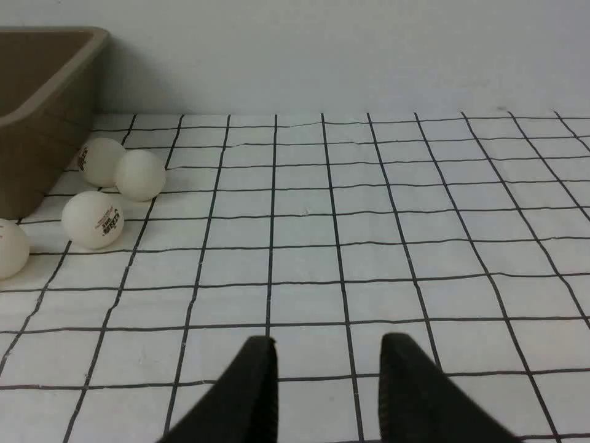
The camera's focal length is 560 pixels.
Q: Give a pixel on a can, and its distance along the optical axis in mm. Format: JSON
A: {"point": null, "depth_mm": null}
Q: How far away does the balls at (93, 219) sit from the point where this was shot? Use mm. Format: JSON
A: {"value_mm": 381}
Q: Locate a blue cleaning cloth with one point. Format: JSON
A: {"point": null}
